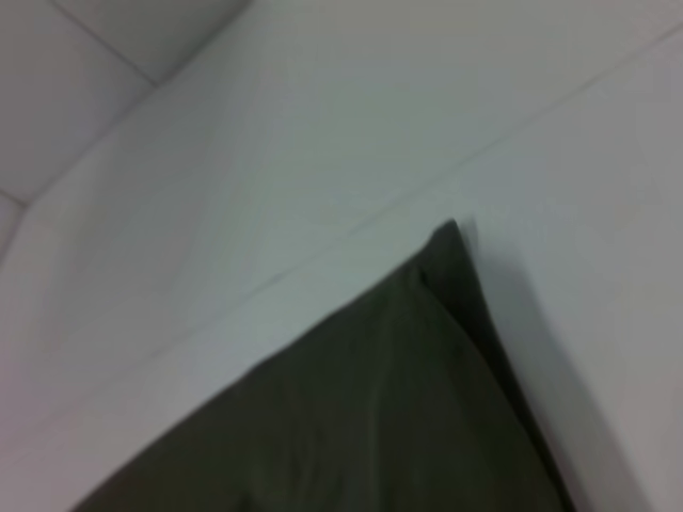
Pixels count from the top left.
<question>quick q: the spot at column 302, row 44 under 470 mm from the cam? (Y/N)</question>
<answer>N</answer>
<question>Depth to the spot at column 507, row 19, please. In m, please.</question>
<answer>0.487 m</answer>
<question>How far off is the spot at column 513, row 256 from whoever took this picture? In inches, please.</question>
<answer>13.8 in</answer>
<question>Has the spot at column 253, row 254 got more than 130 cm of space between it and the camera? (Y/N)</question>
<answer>N</answer>
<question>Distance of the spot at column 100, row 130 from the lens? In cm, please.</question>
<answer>111.8 cm</answer>
